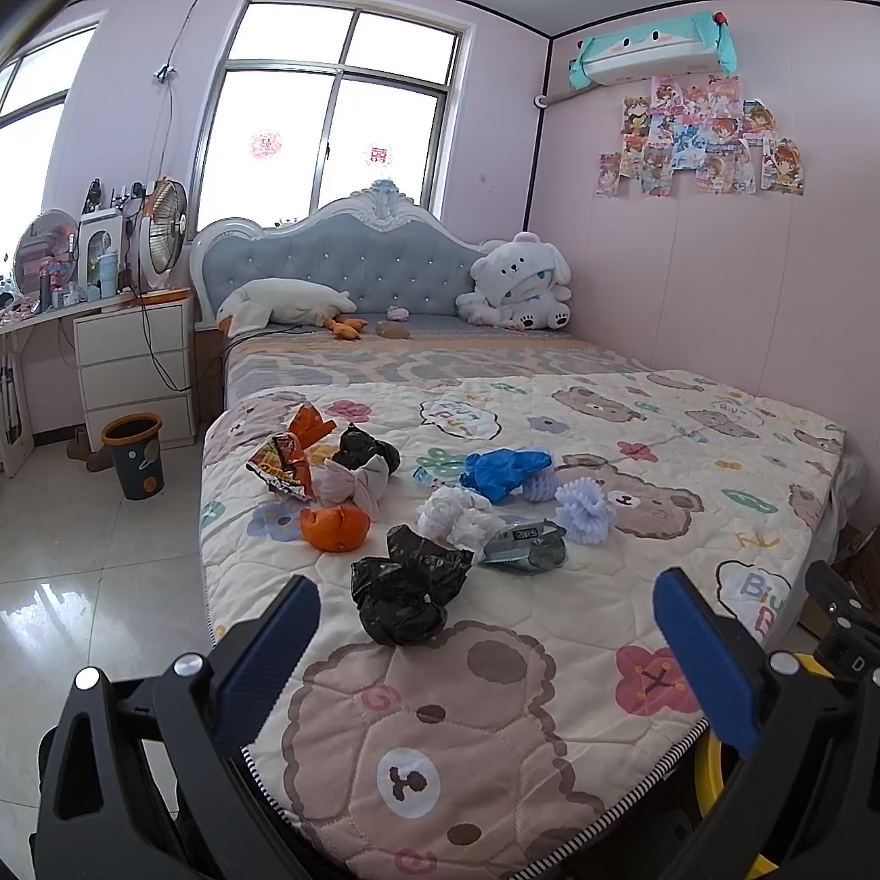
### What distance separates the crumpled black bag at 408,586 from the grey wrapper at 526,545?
roughly 5.1 in

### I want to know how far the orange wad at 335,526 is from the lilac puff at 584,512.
roughly 10.1 in

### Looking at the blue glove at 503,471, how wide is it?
roughly 3.8 in

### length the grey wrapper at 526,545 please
roughly 3.1 in

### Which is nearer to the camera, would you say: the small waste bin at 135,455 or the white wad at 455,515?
the white wad

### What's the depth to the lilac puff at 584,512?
roughly 17.4 in

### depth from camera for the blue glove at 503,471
roughly 20.0 in

